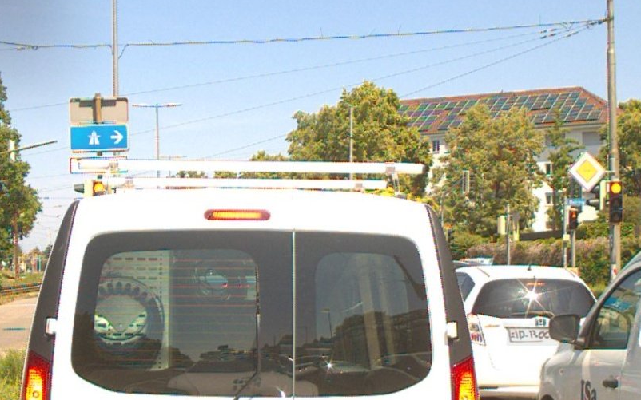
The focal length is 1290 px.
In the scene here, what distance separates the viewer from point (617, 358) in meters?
7.69

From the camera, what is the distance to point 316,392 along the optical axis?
4.27m

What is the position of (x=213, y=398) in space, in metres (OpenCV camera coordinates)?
(-0.36, 0.65, 4.35)

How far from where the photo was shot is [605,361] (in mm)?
7889

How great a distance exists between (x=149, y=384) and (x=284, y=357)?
47cm

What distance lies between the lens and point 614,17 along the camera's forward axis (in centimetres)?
4170

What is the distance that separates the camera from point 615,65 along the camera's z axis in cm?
4153

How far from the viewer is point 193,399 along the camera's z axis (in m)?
4.34

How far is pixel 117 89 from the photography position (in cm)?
2844

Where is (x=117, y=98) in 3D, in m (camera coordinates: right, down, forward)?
(-4.49, -2.14, 28.43)

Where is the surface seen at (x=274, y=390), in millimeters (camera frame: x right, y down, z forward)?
(-156, 623, 4396)

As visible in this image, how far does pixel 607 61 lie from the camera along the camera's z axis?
41.5 m

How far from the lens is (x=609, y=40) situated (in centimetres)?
4145
